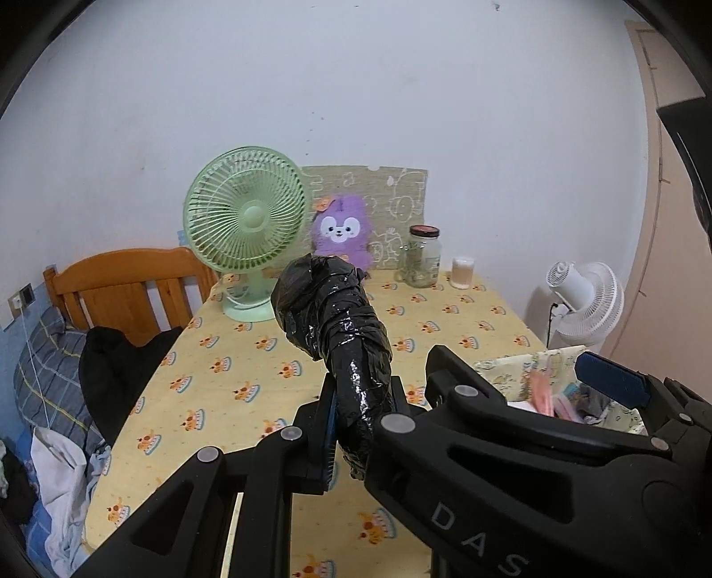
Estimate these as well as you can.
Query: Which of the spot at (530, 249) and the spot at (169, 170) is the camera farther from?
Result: the spot at (530, 249)
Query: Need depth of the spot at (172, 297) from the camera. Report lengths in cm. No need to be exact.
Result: approx. 71 cm
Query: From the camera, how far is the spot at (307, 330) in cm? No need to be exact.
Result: approx. 12 cm
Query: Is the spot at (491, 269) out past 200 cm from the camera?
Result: no
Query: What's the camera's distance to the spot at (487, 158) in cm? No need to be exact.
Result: approx. 61 cm
